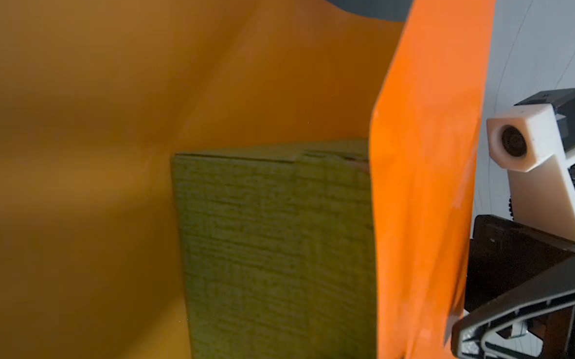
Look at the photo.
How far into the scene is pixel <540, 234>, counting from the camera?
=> Approximately 17.9 cm
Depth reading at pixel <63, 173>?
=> Approximately 8.8 cm
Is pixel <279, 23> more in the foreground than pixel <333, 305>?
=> No
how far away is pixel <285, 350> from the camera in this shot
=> Approximately 8.7 cm
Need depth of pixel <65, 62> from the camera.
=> Approximately 8.6 cm
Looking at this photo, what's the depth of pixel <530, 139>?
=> Approximately 16.3 cm
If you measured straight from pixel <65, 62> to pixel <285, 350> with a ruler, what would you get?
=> Approximately 8.3 cm
